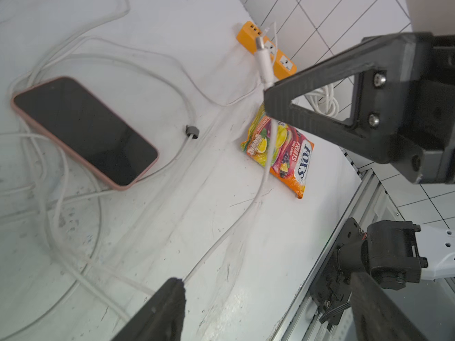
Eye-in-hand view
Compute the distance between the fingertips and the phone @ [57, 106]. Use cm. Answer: 30.1 cm.
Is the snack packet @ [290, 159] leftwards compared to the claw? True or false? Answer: False.
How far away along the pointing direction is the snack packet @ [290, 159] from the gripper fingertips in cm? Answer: 31.9 cm.
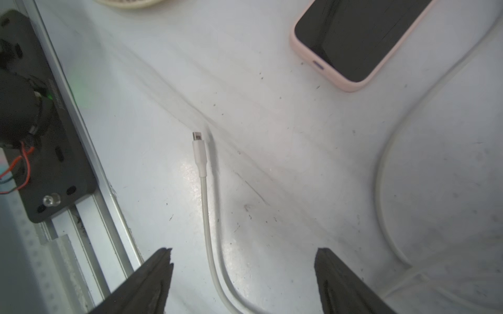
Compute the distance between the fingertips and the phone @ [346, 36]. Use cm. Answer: 17.3 cm.
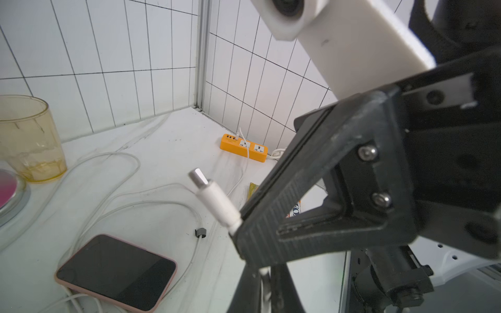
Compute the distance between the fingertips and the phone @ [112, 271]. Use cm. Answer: 29.4 cm.
